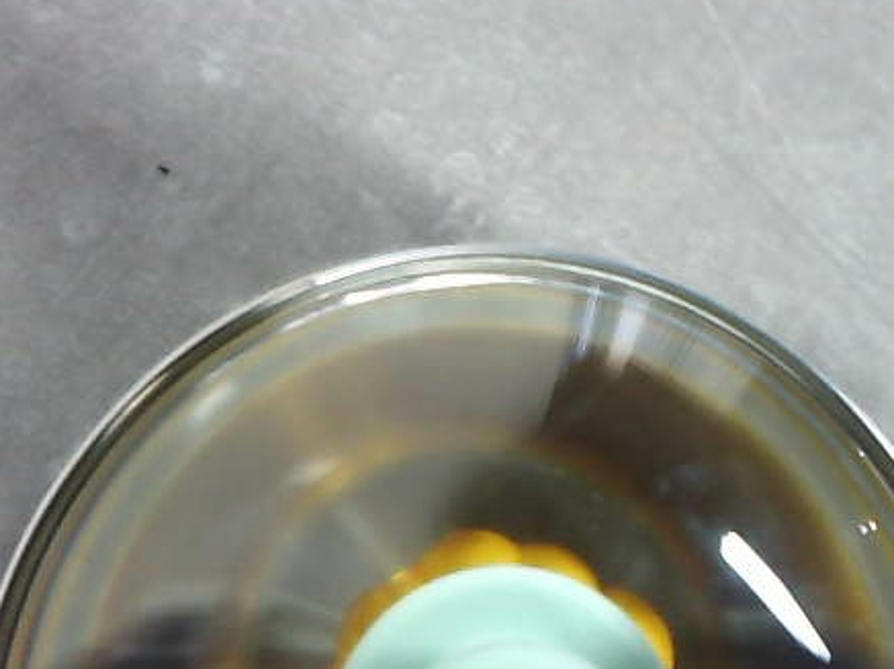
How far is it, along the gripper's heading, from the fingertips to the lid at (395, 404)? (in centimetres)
Depth-wise, along the approach, the lid at (395, 404) lies in front of the fingers by 5.1 centimetres.
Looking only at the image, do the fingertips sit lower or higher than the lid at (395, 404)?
The fingertips are lower in the image.
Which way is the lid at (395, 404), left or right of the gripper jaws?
In the photo, the lid at (395, 404) is found to the left of the gripper.
